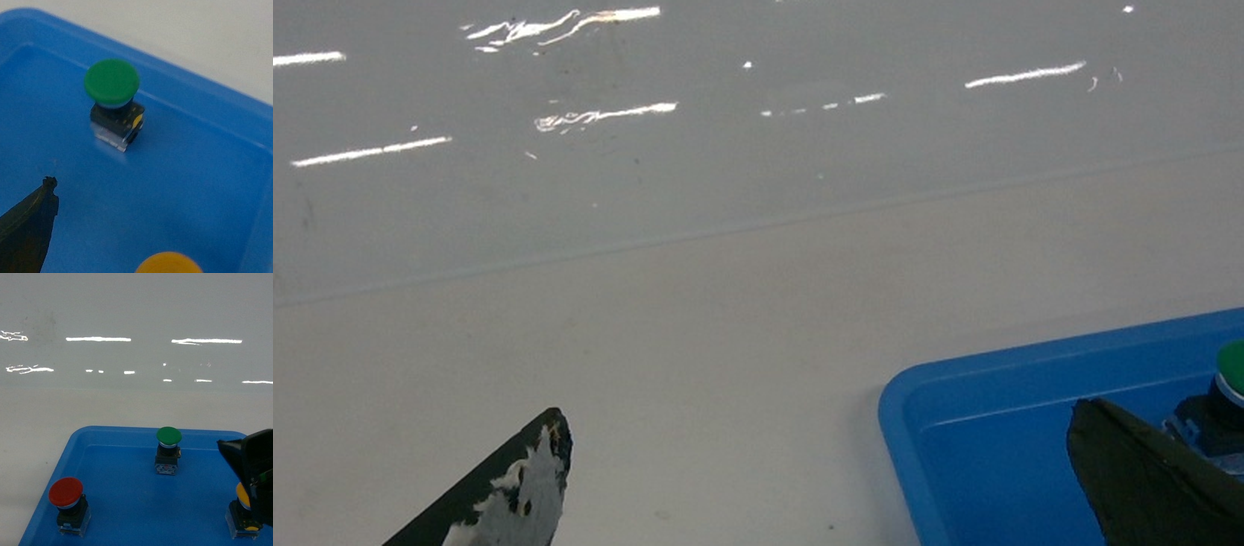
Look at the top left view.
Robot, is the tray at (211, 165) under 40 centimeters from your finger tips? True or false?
True

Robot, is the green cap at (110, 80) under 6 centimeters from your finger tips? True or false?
False

